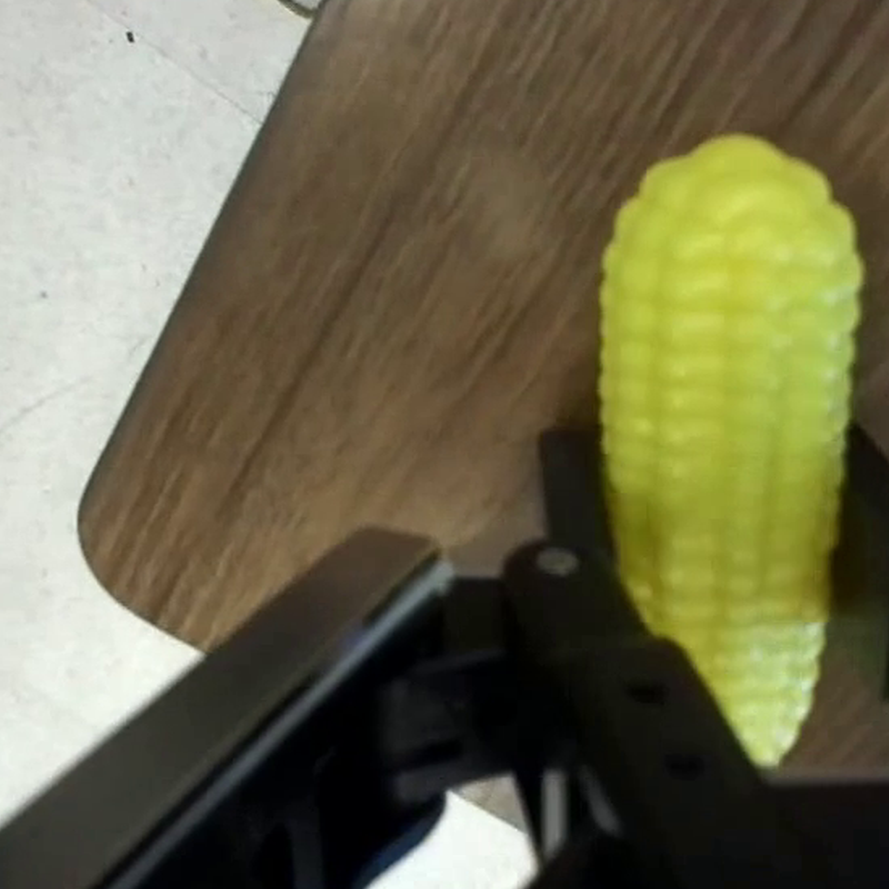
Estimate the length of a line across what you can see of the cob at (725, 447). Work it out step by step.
Actual size: about 3.2 cm
Opposite edges: (600, 437), (845, 458)
Size in the image = sqrt((845 - 600)^2 + (458 - 437)^2) = 246 px
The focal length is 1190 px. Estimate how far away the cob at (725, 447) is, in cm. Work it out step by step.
Distance = focal length * actual size / size in the image = 1190 * 3.2 / 246 = 15.5 cm
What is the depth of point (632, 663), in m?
0.102
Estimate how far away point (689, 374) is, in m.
0.150
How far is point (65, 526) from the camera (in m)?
1.103
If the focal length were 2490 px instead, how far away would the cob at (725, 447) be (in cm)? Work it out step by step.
Distance = focal length * actual size / size in the image = 2490 * 3.2 / 246 = 32.4 cm
